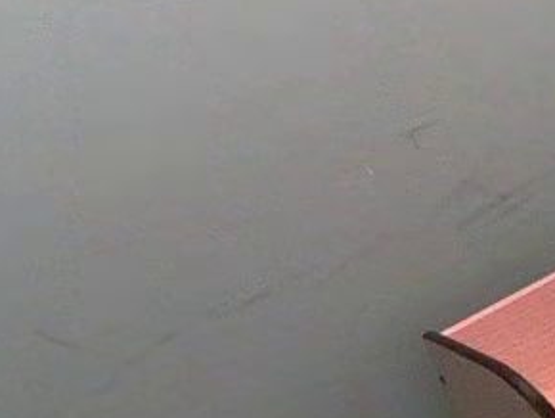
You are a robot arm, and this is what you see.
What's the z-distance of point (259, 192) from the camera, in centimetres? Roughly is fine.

40 cm.

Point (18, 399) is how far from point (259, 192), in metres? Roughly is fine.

0.16 m.

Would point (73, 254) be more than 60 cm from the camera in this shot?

Nope.

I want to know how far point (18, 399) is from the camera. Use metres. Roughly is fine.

0.37 m.

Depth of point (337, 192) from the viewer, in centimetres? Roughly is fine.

41 cm.

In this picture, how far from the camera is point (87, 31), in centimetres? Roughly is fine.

38 cm.

